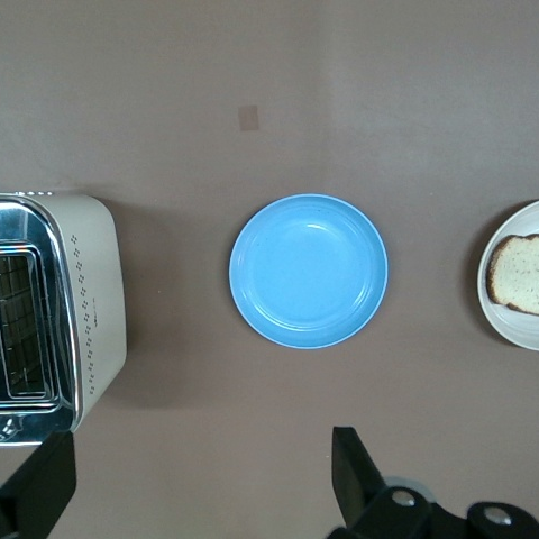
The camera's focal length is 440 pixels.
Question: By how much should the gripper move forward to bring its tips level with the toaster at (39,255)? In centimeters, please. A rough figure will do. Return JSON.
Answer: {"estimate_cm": 23}

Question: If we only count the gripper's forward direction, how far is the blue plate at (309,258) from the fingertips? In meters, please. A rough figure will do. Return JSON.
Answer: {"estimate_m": 0.40}

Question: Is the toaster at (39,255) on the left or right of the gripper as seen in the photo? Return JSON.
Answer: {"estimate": "left"}

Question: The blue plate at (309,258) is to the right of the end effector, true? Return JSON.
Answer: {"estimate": true}

